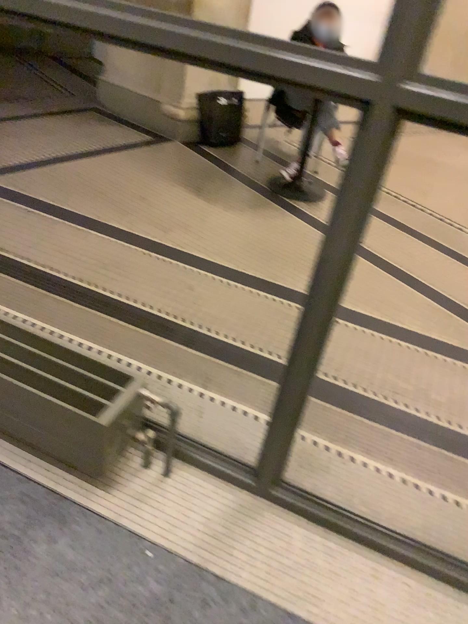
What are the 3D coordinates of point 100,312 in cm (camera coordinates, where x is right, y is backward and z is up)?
(-55, -215, -3)

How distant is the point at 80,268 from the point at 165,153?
1.74 metres

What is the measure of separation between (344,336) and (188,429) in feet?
2.27

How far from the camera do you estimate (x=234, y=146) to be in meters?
4.15

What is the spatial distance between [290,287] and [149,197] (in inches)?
45.4

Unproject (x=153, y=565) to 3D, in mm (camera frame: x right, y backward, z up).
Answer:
(-200, -1300, -655)

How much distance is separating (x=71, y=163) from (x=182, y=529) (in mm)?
2765

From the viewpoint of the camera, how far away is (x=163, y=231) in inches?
112

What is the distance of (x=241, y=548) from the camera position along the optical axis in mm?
1375

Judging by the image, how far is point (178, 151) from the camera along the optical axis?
12.9 ft

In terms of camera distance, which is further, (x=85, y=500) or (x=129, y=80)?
(x=129, y=80)

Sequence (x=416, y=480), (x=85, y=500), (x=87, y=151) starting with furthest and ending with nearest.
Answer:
(x=87, y=151) → (x=416, y=480) → (x=85, y=500)

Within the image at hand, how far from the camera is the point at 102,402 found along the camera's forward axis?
1.32m

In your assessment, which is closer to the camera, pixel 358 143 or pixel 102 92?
pixel 358 143

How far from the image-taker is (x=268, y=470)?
1.45 m

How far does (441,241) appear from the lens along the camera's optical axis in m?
1.01

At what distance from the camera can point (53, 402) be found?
4.37ft

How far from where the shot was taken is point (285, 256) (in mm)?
2801

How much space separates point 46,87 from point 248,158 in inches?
91.4

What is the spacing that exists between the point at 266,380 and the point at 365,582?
798 millimetres

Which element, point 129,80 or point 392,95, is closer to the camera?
point 392,95

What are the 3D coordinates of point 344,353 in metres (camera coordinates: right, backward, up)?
(0.42, -1.96, -0.18)

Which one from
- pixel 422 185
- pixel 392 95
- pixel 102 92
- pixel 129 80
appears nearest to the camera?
pixel 392 95
